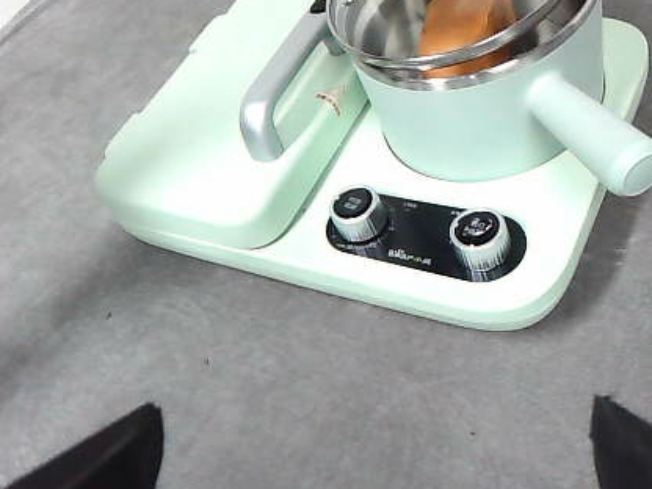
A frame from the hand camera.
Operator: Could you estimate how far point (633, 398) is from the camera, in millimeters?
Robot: Maybe 385 millimeters.
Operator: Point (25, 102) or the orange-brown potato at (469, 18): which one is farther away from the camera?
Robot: I'd go with point (25, 102).
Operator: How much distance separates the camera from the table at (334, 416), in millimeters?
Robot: Around 445 millimeters.
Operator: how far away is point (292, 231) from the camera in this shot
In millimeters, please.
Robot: 480 millimeters or so.
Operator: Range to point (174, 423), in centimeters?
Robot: That's 48.6 centimeters.
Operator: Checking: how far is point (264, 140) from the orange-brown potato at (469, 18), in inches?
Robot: That's roughly 6.0 inches.
